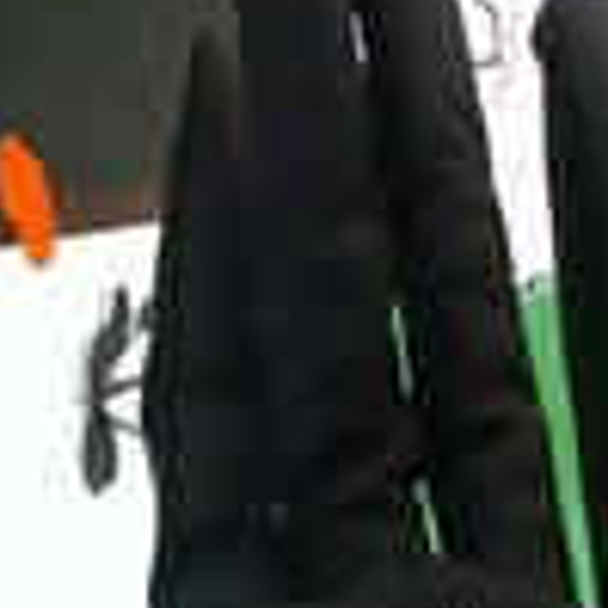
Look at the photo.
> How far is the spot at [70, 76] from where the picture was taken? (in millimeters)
220 millimeters
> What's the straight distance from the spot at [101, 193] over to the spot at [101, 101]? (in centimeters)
1.7 centimeters
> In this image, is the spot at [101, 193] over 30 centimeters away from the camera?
nope
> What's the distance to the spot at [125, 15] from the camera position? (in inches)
9.7 inches
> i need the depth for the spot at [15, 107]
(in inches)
7.9 inches
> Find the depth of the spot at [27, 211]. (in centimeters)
20.0 centimeters
